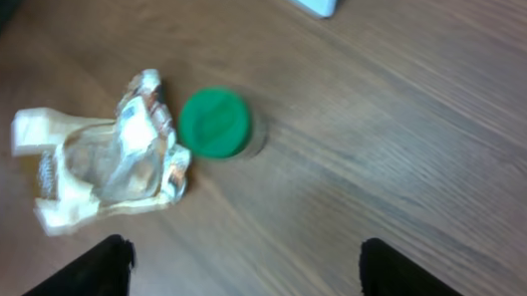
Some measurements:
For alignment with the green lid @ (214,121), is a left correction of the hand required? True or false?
true

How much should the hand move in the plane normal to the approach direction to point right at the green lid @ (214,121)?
1.4 inches to the left; 1.5 inches down

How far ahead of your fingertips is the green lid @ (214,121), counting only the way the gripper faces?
7.8 inches

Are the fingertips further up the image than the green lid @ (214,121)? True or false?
false

